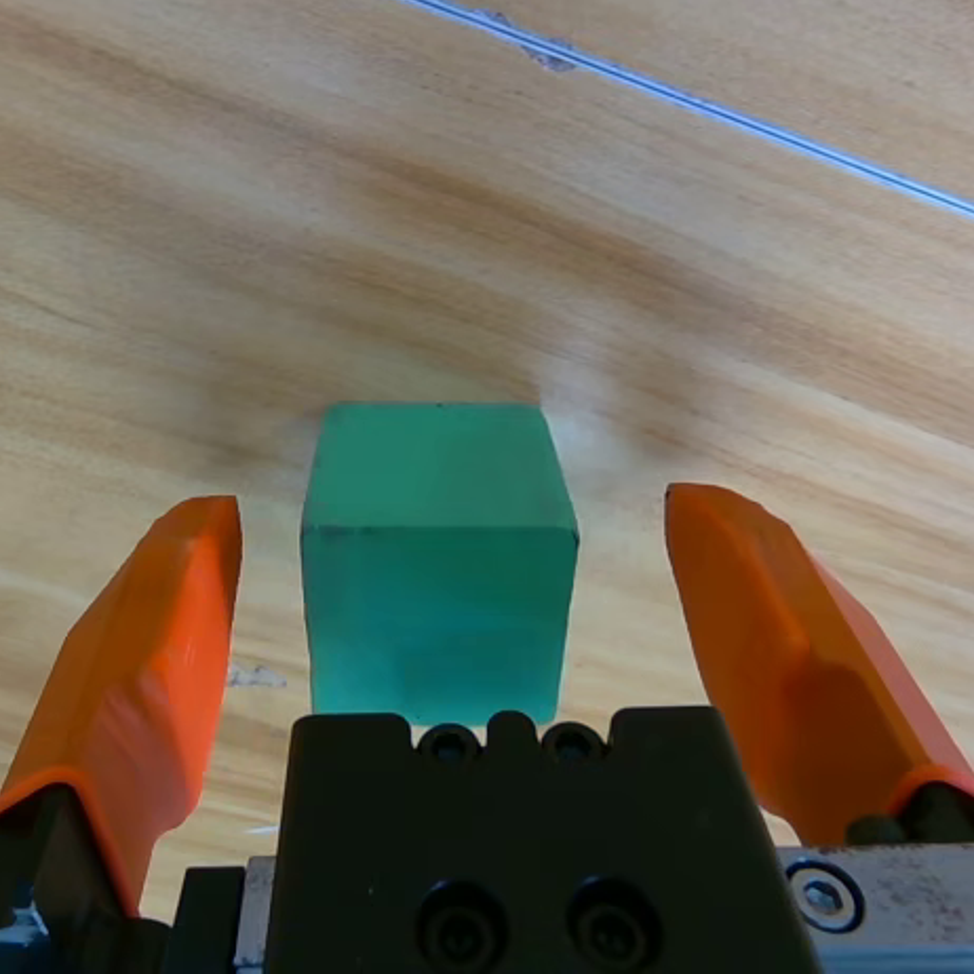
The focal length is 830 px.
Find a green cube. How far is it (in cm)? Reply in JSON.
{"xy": [441, 574], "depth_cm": 11.9}
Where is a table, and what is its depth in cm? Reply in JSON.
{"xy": [49, 216], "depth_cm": 13.6}
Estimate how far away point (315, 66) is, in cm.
12.4
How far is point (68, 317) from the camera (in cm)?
14.5
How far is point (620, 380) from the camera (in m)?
0.15
